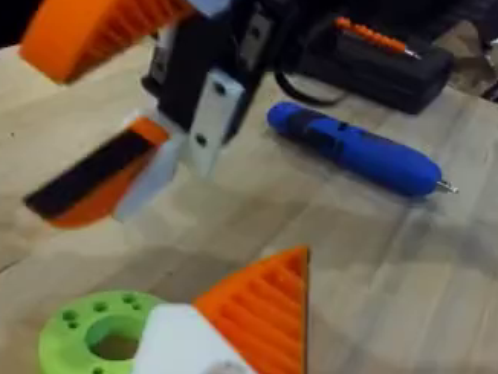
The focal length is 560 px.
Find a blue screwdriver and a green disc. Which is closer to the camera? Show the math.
Blue screwdriver: at (375, 157), depth ≈ 57.6 cm
Green disc: at (92, 330), depth ≈ 33.9 cm
Depths: 33.9 < 57.6
Closer: green disc
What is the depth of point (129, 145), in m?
0.30
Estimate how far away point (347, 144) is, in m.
0.59
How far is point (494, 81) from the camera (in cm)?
145.4
